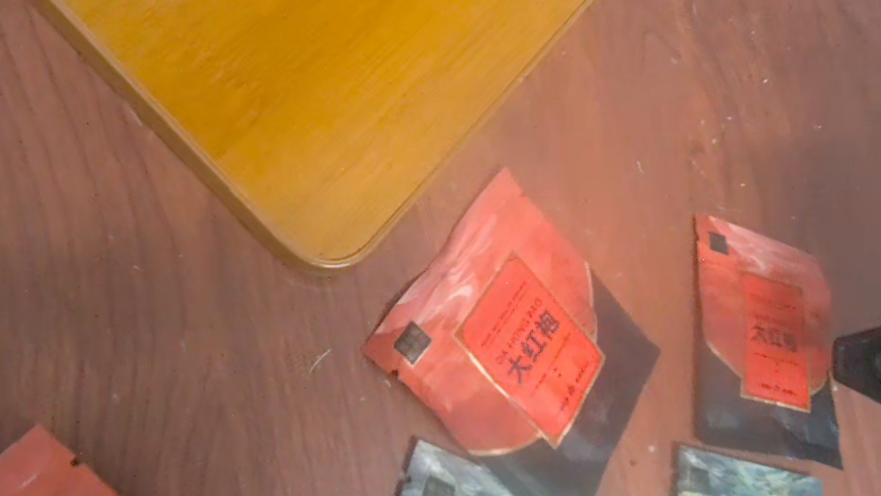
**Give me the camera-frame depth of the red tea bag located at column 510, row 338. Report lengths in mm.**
208mm

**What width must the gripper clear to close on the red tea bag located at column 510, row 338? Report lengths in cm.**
8.8cm

